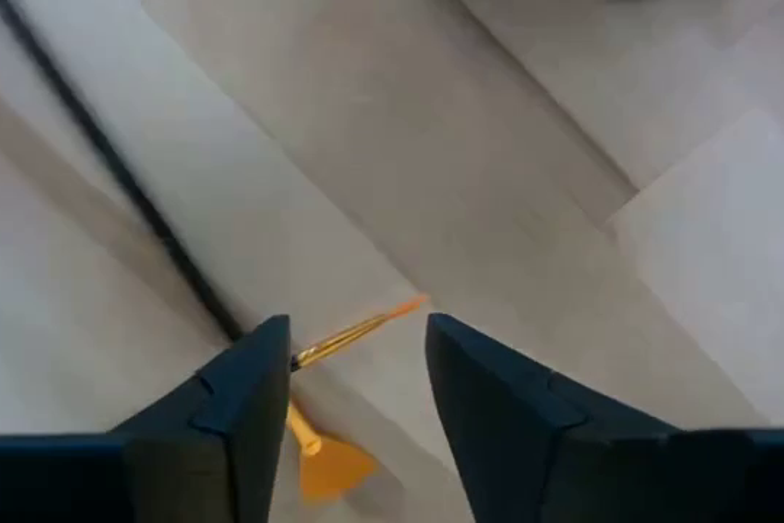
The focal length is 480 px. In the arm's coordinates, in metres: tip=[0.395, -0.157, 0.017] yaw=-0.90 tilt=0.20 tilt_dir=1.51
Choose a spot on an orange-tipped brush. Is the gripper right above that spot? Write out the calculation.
Orange-tipped brush: at (349, 342)
Where the gripper would land: (374, 306)
Offset right in the image ≈ -0.007 m
Offset up in the image ≈ -0.011 m
Image right, in the arm's axes = (cos(yaw), sin(yaw)) = (cos(-0.90), sin(-0.90)) = (0.622, -0.783)
Image up, in the arm's axes = (-sin(yaw), cos(yaw)) = (0.783, 0.622)
Move = offset right × image right + offset up × image up = -0.007 × (0.622, -0.783) + (-0.011) × (0.783, 0.622) = (-0.013, -0.001) m
Goal = tip + move = (0.395, -0.157) + (-0.013, -0.001) = (0.382, -0.158) m
Distance to move = √((-0.013)² + (-0.001)²) = 0.013 m
Lined up (within 0.02 m)? 0.013 < 0.02, so yes
